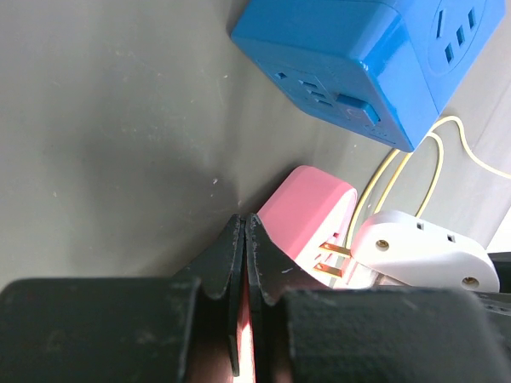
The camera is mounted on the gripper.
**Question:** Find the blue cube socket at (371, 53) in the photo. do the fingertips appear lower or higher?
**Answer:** lower

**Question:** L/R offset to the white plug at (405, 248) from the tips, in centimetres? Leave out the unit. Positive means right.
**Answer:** +7.3

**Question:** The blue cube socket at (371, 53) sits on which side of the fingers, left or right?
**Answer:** right

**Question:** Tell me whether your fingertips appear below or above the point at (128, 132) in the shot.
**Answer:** below

